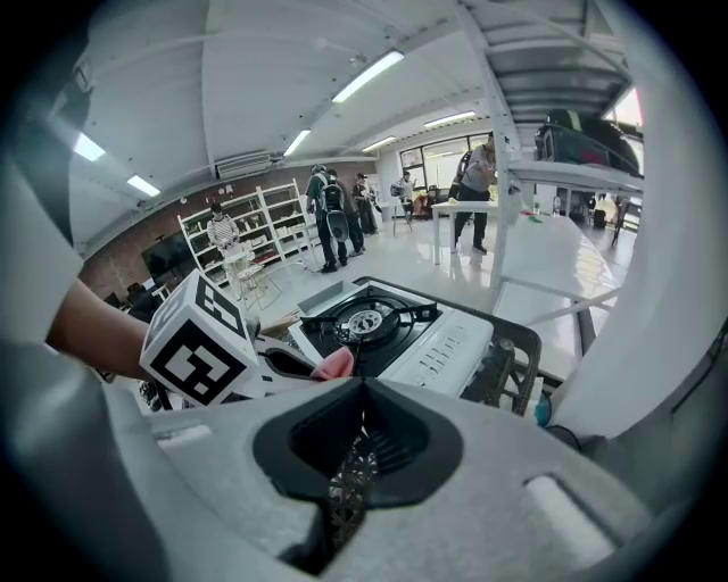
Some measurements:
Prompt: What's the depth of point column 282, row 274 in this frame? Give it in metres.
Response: 3.18

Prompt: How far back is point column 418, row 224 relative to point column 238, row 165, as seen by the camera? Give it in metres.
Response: 1.71

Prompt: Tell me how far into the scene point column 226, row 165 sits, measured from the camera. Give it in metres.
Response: 2.58

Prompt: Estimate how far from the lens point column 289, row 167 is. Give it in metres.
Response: 3.78

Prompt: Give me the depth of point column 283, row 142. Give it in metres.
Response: 2.95

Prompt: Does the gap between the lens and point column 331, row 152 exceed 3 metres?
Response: yes

